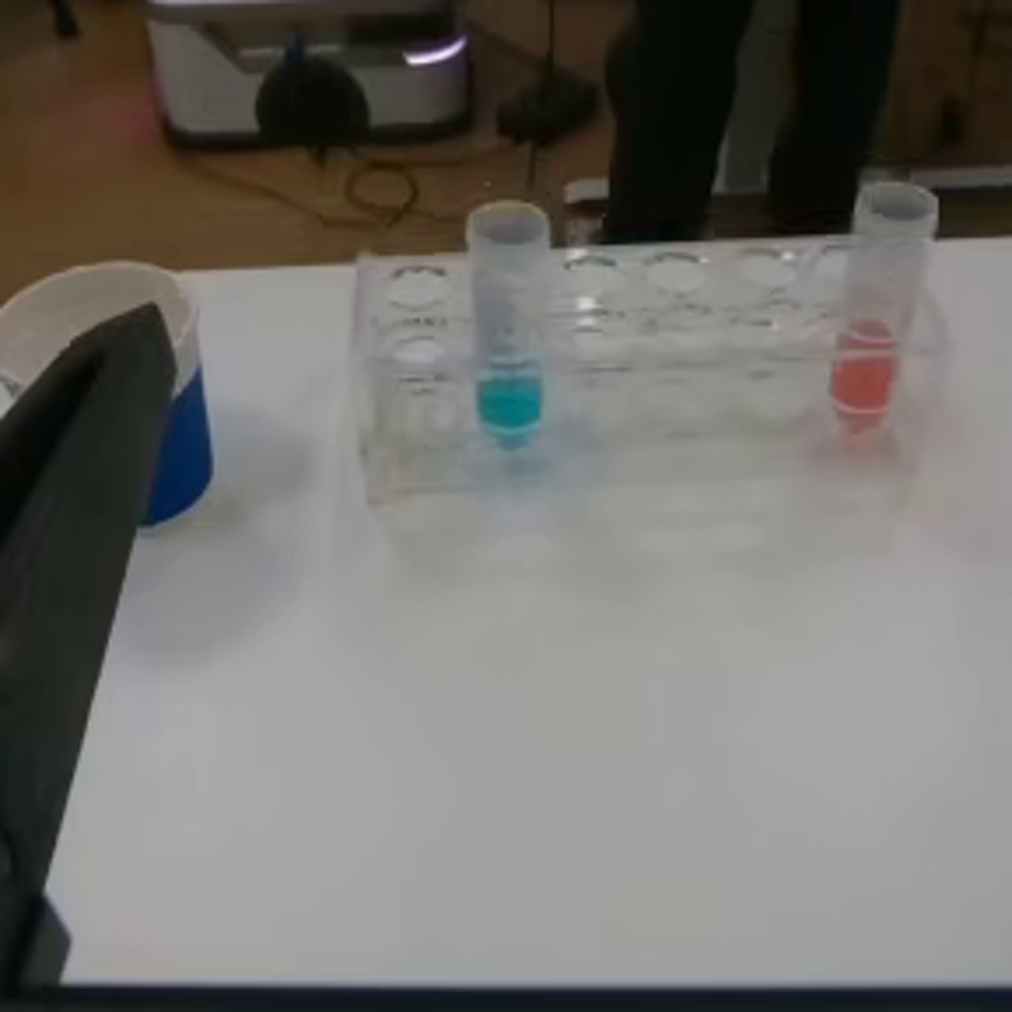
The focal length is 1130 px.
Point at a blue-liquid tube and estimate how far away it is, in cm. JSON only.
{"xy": [513, 253], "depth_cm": 41.7}
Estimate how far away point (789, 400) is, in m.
0.504
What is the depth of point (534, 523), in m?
0.465
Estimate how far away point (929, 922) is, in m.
0.342
